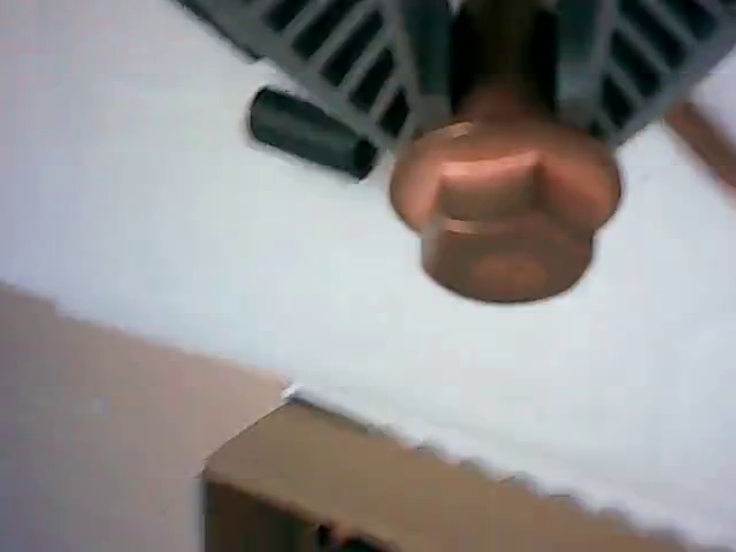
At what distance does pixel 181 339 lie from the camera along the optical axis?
24.8 cm

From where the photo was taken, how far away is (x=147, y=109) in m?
0.270

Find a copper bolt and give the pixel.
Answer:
(506, 212)

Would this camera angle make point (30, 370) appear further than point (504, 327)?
No

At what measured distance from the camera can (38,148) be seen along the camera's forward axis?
0.241m

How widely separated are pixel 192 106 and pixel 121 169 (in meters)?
0.052

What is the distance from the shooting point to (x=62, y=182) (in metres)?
0.242

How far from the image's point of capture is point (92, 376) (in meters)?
0.229

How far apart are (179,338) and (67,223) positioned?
0.072m

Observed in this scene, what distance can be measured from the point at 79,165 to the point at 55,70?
0.162 feet

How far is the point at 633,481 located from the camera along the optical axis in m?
0.323

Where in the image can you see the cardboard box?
[378,489]

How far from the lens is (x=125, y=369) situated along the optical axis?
23.4 centimetres

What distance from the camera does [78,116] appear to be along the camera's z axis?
0.833 ft

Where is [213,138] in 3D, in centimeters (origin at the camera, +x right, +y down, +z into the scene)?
(-7.6, -7.0, 28.1)

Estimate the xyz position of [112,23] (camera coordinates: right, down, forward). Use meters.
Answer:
(-0.126, -0.127, 0.271)
